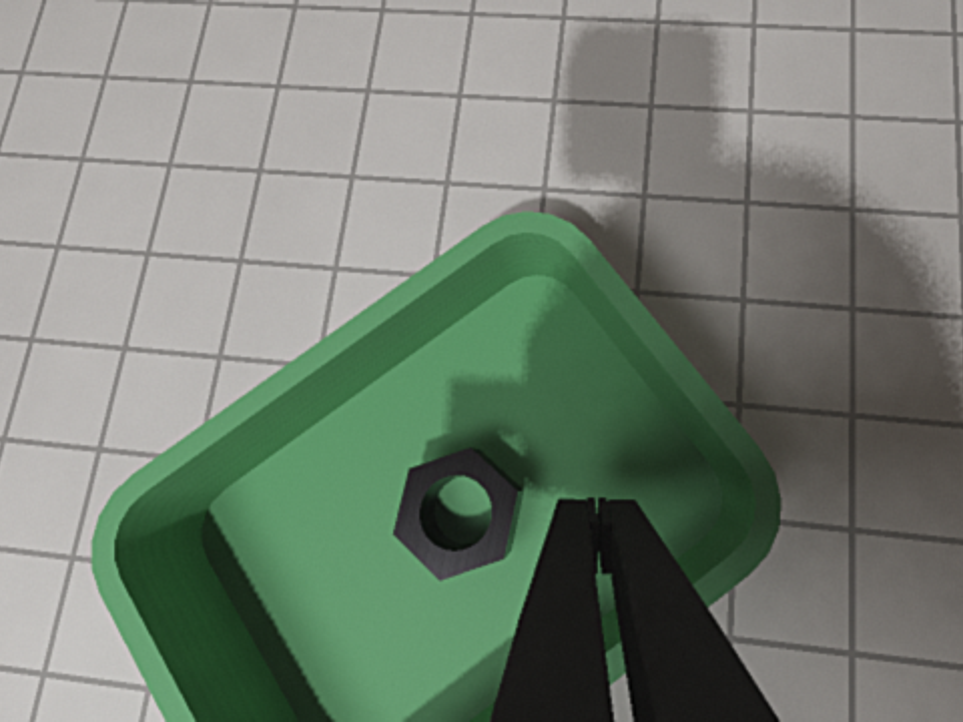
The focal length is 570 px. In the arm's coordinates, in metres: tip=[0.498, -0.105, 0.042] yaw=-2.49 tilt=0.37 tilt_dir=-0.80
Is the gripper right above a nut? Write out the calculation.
Nut: pixel (428, 530)
Spot straight below the gripper: (594, 513)
Error right in the image ≈ -0.048 m
Error up in the image ≈ -0.005 m
Image right, in the arm's axes = (cos(yaw), sin(yaw)) = (cos(-2.49), sin(-2.49)) = (-0.795, -0.606)
Image up, in the arm's axes = (-sin(yaw), cos(yaw)) = (0.606, -0.795)
Move = error right · image right + error up · image up = -0.048 · (-0.795, -0.606) + (-0.005) · (0.606, -0.795) = (0.035, 0.033) m
Goal = tip + move = (0.498, -0.105) + (0.035, 0.033) = (0.533, -0.072) m
Distance to move = √(0.035² + 0.033²) = 0.048 m
Lined up (within 0.02 m)? 0.048 ≥ 0.02, so no
